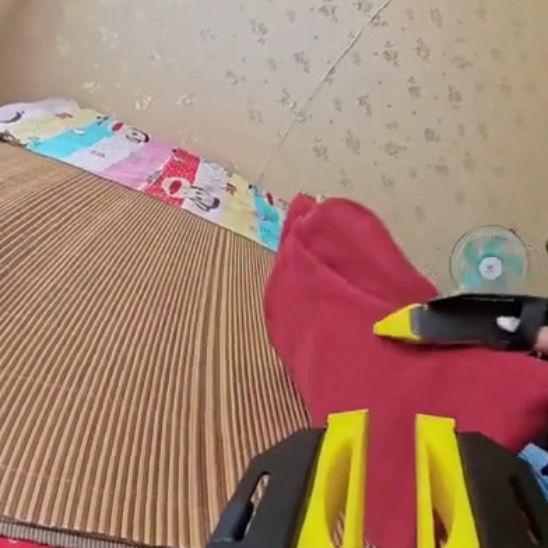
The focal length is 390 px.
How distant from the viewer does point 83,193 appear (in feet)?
2.992

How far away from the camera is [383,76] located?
1840 millimetres

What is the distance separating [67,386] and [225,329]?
0.298 m

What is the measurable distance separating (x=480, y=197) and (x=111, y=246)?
197.6 centimetres

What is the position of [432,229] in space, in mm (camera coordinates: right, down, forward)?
(849, -278, 2123)

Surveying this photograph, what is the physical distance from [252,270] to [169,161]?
0.888 m

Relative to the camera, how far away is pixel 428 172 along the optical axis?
79.29 inches

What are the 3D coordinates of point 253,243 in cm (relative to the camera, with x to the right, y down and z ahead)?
(-5.8, -8.5, 116.1)

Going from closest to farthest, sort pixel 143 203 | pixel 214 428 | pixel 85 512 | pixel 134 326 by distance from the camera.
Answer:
pixel 85 512, pixel 214 428, pixel 134 326, pixel 143 203

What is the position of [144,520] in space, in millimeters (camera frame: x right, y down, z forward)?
(-119, 186, 281)

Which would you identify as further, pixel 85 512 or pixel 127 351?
pixel 127 351

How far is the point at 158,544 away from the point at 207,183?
1.422 m

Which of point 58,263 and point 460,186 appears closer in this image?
point 58,263

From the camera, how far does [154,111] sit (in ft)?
6.041

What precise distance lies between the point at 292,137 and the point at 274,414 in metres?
1.661

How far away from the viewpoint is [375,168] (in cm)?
200.2

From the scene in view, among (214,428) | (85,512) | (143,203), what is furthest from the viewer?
(143,203)

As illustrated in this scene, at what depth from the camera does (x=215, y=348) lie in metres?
0.586

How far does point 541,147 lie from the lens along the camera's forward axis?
195.9cm

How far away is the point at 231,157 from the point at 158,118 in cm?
39.3

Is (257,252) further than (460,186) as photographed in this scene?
No

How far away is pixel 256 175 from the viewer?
6.514ft

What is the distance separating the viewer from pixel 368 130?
1931 mm
